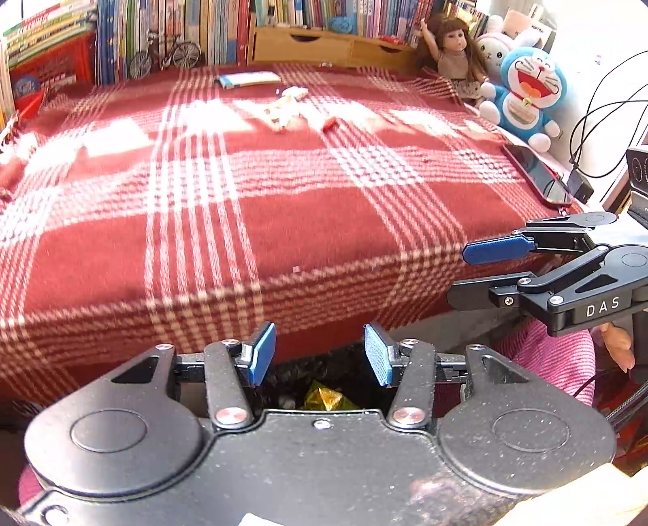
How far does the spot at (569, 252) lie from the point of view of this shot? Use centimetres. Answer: 16.4
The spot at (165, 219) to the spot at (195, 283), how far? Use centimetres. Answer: 7.3
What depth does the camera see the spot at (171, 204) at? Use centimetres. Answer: 24.2
